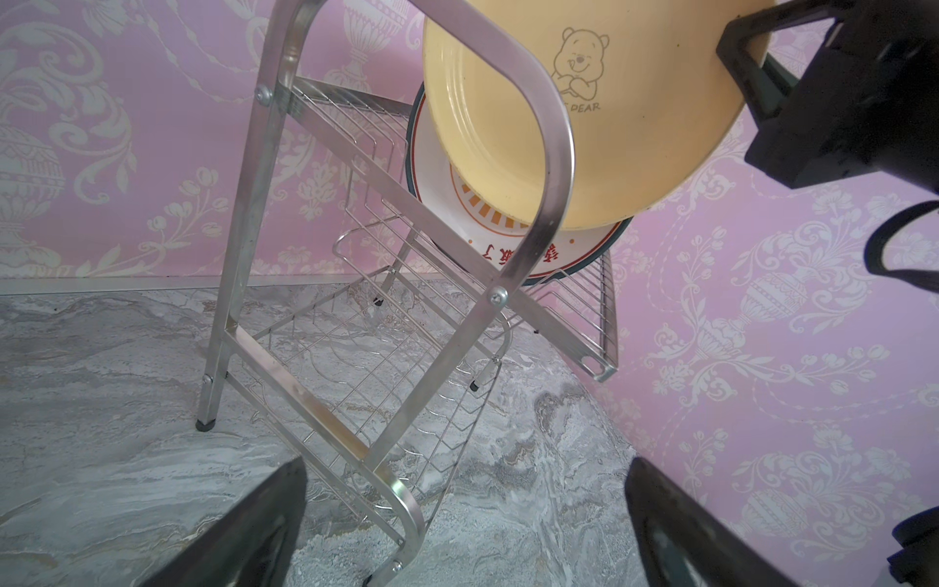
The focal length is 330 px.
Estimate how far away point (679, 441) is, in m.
0.739
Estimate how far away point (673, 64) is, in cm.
21.8
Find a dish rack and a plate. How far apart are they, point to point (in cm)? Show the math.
Dish rack: at (383, 445), depth ≈ 23.7 cm
Plate: at (647, 88), depth ≈ 22.7 cm
Offset in the image plane ≈ 29.9 cm
Depth offset = 23.7 - 22.7 = 1.0 cm
Straight-line distance = √(offset in the image plane² + depth offset²) = √(29.9² + 1.0²) = 29.9 cm
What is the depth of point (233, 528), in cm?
6.7
